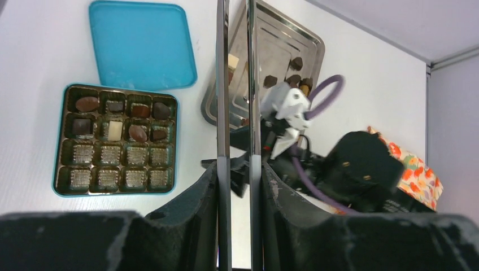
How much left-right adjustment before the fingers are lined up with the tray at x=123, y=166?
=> Left: 20.4 cm
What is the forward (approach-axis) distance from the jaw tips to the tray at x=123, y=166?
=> Roughly 14.9 cm
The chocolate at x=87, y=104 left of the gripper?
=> Yes
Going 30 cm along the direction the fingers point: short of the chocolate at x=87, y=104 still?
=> No
